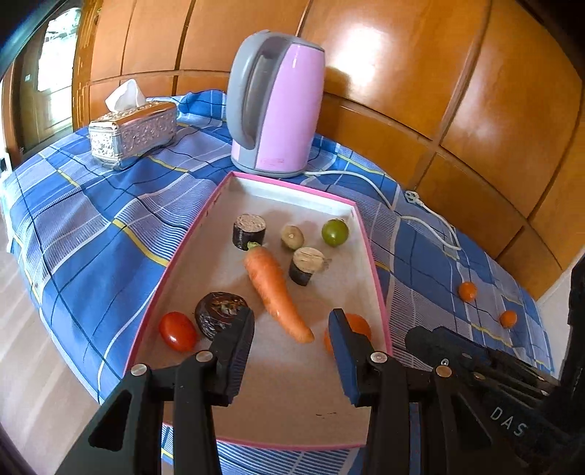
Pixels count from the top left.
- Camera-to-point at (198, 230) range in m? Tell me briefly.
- Its depth is about 0.214 m.
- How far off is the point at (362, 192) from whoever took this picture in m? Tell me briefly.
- 0.396 m.
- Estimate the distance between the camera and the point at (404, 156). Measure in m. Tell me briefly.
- I'd estimate 0.445 m.
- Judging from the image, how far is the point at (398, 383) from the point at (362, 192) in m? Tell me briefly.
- 0.384 m
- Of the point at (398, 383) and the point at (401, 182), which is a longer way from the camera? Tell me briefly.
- It's the point at (401, 182).
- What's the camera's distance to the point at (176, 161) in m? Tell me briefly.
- About 0.344 m from the camera.
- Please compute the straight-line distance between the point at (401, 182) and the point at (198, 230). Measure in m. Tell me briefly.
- Around 0.483 m, point to point.
